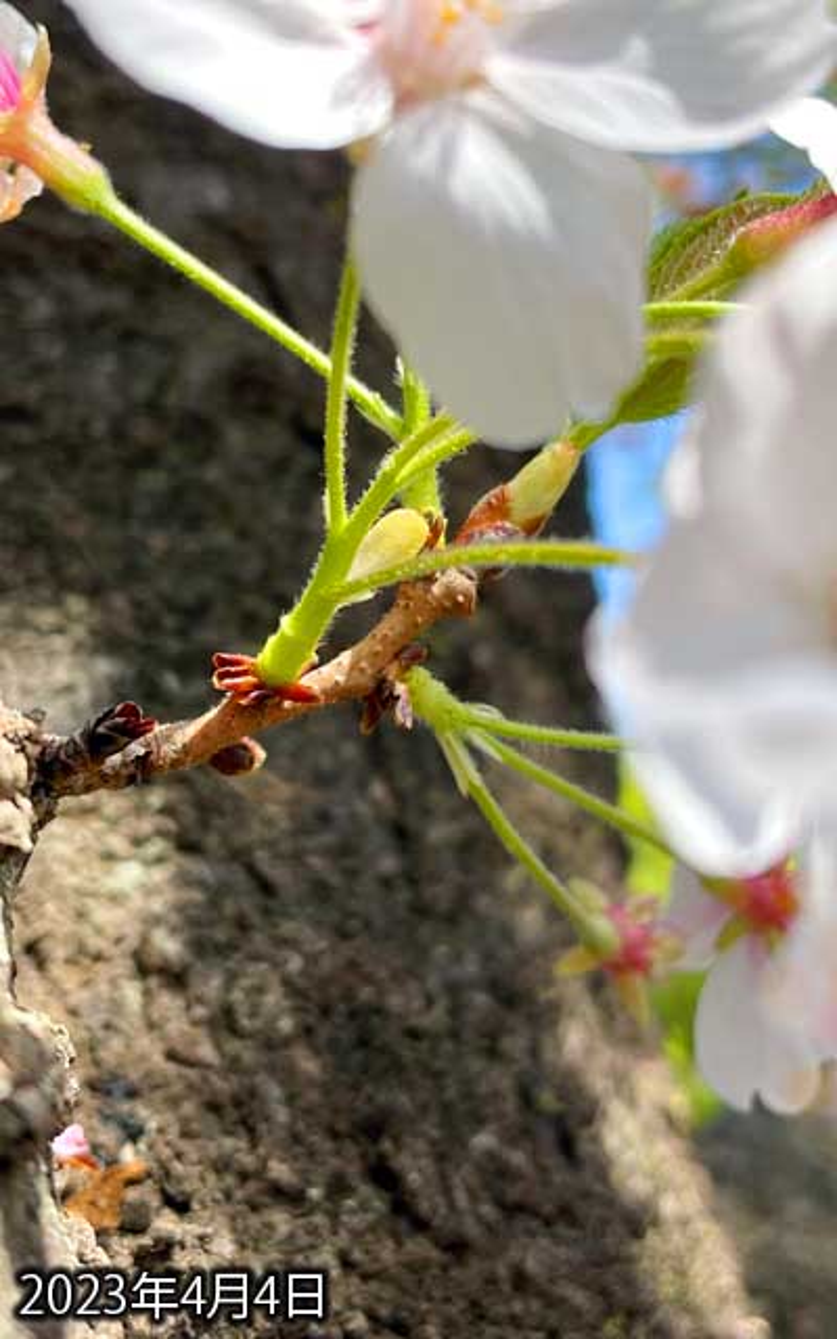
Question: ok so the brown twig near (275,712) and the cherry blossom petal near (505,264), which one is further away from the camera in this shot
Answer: The brown twig, I'd say.

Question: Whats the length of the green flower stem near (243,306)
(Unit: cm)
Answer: About 2.0 cm.

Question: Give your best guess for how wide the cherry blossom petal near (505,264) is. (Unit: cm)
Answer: The cherry blossom petal near (505,264): about 1.3 cm.

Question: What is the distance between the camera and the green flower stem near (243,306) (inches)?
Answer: That's 4.6 in.

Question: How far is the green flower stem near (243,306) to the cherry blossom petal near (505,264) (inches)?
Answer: It's about 0.9 in.

